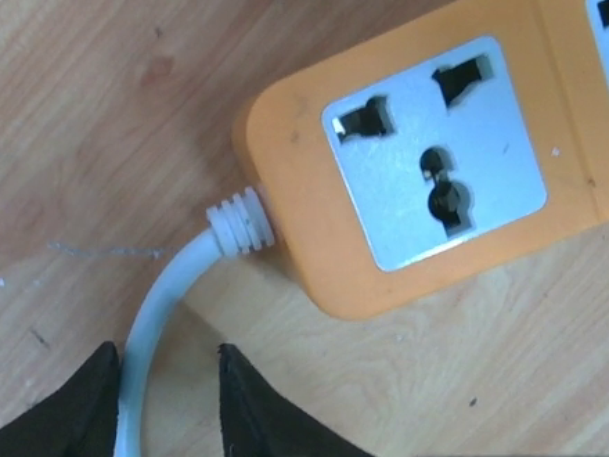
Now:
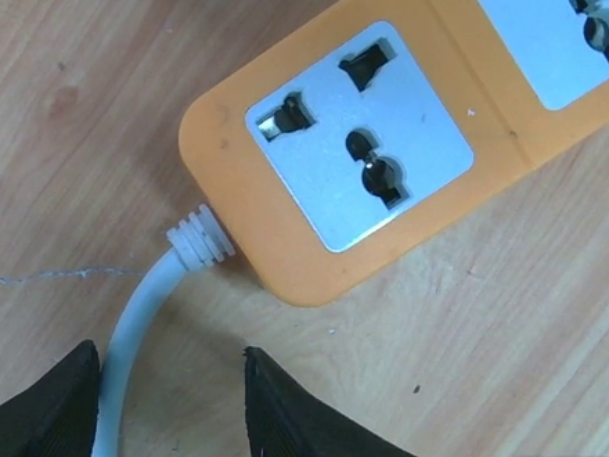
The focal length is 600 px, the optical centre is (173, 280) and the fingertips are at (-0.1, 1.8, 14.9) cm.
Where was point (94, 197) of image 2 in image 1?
[178, 176]
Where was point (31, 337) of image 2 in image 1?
[94, 312]
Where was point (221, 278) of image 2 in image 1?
[258, 269]
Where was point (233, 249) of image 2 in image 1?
[273, 241]
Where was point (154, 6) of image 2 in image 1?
out of view
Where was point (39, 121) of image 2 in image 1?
[128, 89]
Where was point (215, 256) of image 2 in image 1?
[253, 244]
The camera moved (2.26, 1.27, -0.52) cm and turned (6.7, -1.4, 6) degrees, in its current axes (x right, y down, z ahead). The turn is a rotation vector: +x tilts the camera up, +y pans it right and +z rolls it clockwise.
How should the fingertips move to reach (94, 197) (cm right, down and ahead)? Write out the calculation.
Same point in image 1: (178, 176)
Lens distortion: small
Without the rotation = (178, 176) rotated by (-6.7, 1.4, -6) degrees = (185, 246)
Disparity in x = 185 − 94 = 91 px
Pixels from centre = 185 − 173 = 12 px
Depth = (focal length × move right − pixels from centre × move ahead) / disparity = (600 × 2.26 − 12 × (-0.52)) / 91 = (1356 − (-6.24)) / 91 = 1362.24 / 91 = 15.0 cm
Right of the camera = (x − centre x) × depth / focal length = (94 − 173) × 15.0 / 600 = -2.0 cm
Down from the camera = (y − centre y) × depth / focal length = (197 − 280) × 15.0 / 600 = -2.1 cm
From the fingertips = (right, down, depth) − fingertips = (-2.0, -2.1, 15.0) − (-0.1, 1.8, 14.9) = (-1.9, -3.9, 0.1) cm
If I closed now, would that point be between the fingertips? no
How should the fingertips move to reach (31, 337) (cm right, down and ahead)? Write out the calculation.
Same point in image 1: (94, 312)
Lens distortion: small
Without the rotation = (94, 312) rotated by (-6.7, 1.4, -6) degrees = (115, 390)
Disparity in x = 115 − 31 = 84 px
Pixels from centre = 115 − 173 = -58 px
Depth = (focal length × move right − pixels from centre × move ahead) / disparity = (600 × 2.26 − (-58) × (-0.52)) / 84 = (1356 − 30.16) / 84 = 1325.84 / 84 = 15.8 cm
Right of the camera = (x − centre x) × depth / focal length = (31 − 173) × 15.8 / 600 = -3.7 cm
Down from the camera = (y − centre y) × depth / focal length = (337 − 280) × 15.8 / 600 = 1.5 cm
From the fingertips = (right, down, depth) − fingertips = (-3.7, 1.5, 15.8) − (-0.1, 1.8, 14.9) = (-3.6, -0.3, 0.9) cm
If I closed now, would that point be between the fingertips? maybe
